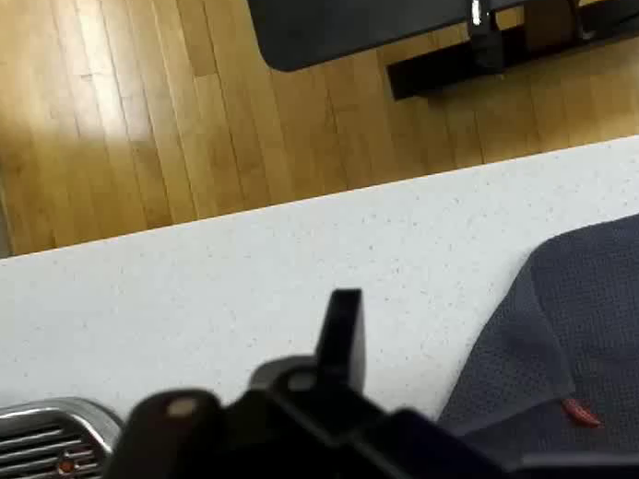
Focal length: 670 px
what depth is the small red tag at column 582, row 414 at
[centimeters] ~49.1 centimeters.
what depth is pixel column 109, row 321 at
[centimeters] ~61.6 centimeters.
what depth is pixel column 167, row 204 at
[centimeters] ~158.4 centimeters.
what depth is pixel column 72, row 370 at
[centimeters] ~63.2 centimeters.
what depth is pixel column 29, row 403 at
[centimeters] ~61.5 centimeters.
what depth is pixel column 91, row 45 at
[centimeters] ~160.9 centimeters.
